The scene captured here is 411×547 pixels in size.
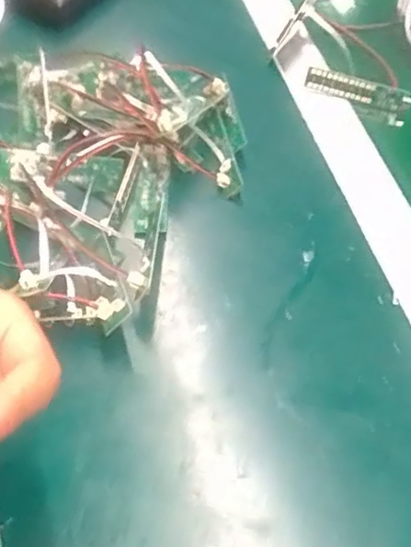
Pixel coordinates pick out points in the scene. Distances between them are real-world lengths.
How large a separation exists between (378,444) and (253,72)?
32.5 centimetres

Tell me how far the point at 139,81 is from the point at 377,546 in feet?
1.135

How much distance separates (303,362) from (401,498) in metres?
0.092

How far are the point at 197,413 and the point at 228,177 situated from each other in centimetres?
17.2

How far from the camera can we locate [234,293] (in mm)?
400

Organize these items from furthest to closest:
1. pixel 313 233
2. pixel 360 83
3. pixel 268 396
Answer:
1. pixel 360 83
2. pixel 313 233
3. pixel 268 396

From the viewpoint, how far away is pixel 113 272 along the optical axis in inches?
14.54

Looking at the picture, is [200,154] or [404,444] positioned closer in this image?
[404,444]

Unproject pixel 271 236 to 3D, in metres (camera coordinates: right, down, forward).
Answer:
(0.045, -0.025, 0.425)

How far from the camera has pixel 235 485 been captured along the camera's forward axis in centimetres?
33.2

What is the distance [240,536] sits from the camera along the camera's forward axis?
318 mm

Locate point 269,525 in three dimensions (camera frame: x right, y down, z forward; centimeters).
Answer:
(3.4, 13.2, 32.1)

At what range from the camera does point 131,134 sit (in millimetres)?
449

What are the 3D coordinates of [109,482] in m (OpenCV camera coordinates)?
(-0.051, 0.113, 0.331)

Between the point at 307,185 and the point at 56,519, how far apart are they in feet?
0.901

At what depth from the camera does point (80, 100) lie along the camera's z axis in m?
0.475

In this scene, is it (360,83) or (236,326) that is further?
(360,83)

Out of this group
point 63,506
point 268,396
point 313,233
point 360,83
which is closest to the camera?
point 63,506

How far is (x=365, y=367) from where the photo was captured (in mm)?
371

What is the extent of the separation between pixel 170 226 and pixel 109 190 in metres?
0.053

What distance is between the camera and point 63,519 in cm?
32.2

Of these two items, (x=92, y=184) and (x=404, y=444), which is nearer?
(x=404, y=444)

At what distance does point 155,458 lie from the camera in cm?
34.0
